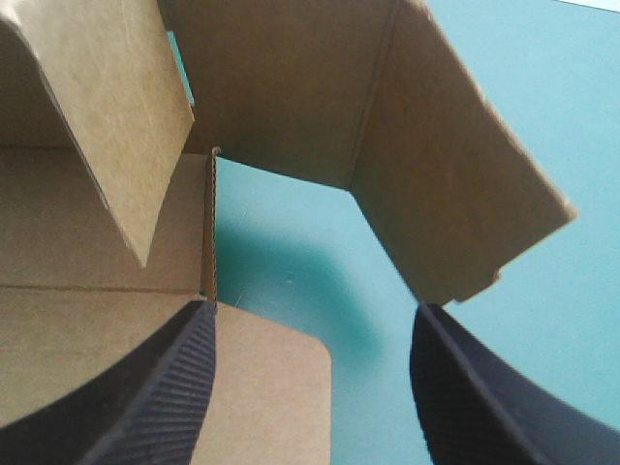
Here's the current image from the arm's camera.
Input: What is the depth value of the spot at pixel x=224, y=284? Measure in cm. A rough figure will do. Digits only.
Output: 36
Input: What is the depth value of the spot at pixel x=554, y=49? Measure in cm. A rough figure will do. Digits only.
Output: 50
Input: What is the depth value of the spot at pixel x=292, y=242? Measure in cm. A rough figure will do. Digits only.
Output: 38
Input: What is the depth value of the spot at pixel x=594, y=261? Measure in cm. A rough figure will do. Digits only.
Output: 40
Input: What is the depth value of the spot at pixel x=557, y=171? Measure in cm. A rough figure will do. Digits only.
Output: 43
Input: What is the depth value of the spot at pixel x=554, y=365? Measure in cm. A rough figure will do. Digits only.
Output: 36
